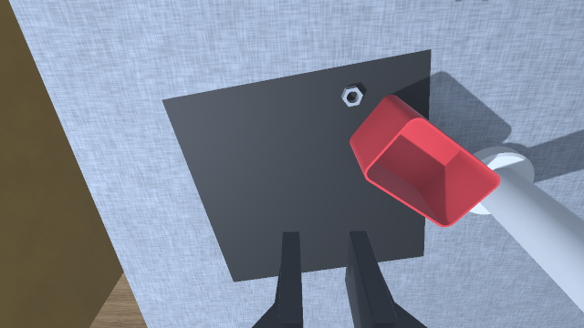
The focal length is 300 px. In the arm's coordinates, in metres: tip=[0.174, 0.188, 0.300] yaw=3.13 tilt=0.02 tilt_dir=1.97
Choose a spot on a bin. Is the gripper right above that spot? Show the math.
Bin: at (420, 163)
Where the gripper would land: (299, 85)
Error right in the picture ≈ 0.149 m
Error up in the picture ≈ -0.096 m
Picture right, in the arm's axes = (cos(yaw), sin(yaw)) = (cos(3.13), sin(3.13)) = (-1.000, 0.012)
Picture up, in the arm's axes = (-sin(yaw), cos(yaw)) = (-0.012, -1.000)
Move = error right × picture right + error up × picture up = 0.149 × (-1.000, 0.012) + (-0.096) × (-0.012, -1.000) = (-0.148, 0.098) m
New position = tip + move = (0.174, 0.188) + (-0.148, 0.098) = (0.026, 0.286) m
Distance to move = √((-0.148)² + 0.098²) = 0.178 m
Lined up (within 0.02 m)? 0.178 ≥ 0.02, so no
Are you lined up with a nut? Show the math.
Nut: at (356, 99)
Where the gripper would land: (299, 85)
Error right in the picture ≈ 0.062 m
Error up in the picture ≈ -0.015 m
Picture right, in the arm's axes = (cos(yaw), sin(yaw)) = (cos(3.13), sin(3.13)) = (-1.000, 0.012)
Picture up, in the arm's axes = (-sin(yaw), cos(yaw)) = (-0.012, -1.000)
Move = error right × picture right + error up × picture up = 0.062 × (-1.000, 0.012) + (-0.015) × (-0.012, -1.000) = (-0.062, 0.016) m
New position = tip + move = (0.174, 0.188) + (-0.062, 0.016) = (0.112, 0.204) m
Distance to move = √((-0.062)² + 0.016²) = 0.064 m
Lined up (within 0.02 m)? 0.064 ≥ 0.02, so no
